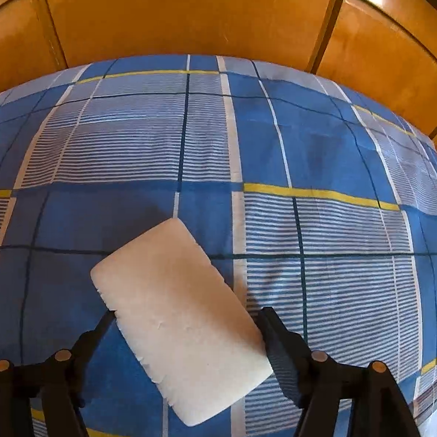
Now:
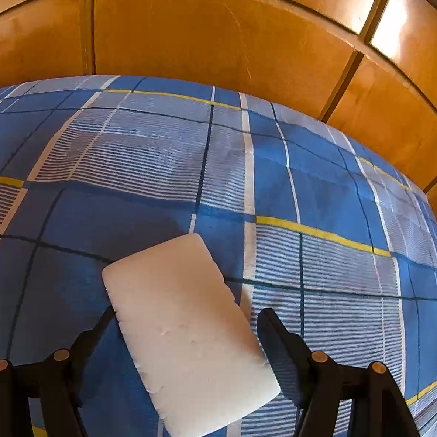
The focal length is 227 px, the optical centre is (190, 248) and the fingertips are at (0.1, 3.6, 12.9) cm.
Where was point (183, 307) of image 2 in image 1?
[174, 297]
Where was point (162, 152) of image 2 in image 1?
[139, 132]
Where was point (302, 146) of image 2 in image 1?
[290, 102]
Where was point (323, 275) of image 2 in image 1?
[324, 237]
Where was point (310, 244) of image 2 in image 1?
[306, 206]
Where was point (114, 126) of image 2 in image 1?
[89, 116]
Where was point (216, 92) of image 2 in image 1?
[191, 59]
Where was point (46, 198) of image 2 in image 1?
[35, 203]
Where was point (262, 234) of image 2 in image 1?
[251, 203]
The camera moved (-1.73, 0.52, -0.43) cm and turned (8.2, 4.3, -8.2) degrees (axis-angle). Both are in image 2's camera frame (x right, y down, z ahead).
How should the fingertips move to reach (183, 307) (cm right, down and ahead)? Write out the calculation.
In image 1: (174, 297)
Lens distortion: small
With the camera's turn undone = (174, 297) rotated by (-8.2, -4.3, 8.2) degrees = (146, 329)
Parallax in x = 146 − 183 = -37 px
Pixels from centre = 146 − 190 = -44 px
Depth = (focal length × move right − pixels from centre × move ahead) / parallax = (227 × (-1.73) − (-44) × (-0.43)) / (-37) = (-392.71 − 18.92) / (-37) = -411.63 / (-37) = 11.1 cm
Right of the camera = (x − centre x) × depth / focal length = (183 − 190) × 11.1 / 227 = -0.3 cm
Down from the camera = (y − centre y) × depth / focal length = (307 − 248) × 11.1 / 227 = 2.9 cm
Offset = (right, down, depth) − fingertips = (-0.3, 2.9, 11.1) − (0.1, 3.6, 12.9) = (-0.4, -0.7, -1.8) cm
Is that point where the fingertips would close? maybe
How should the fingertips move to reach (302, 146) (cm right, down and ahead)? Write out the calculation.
In image 1: (290, 102)
Lens distortion: too large to triangulate
Depth by eye ≈ 20.9 cm
Right of the camera ≈ 12.4 cm
Down from the camera ≈ -11.1 cm
Offset = (right, down, depth) − fingertips = (12.4, -11.1, 20.9) − (0.1, 3.6, 12.9) = (12.3, -14.7, 8.0) cm
Is that point where the fingertips would close? no
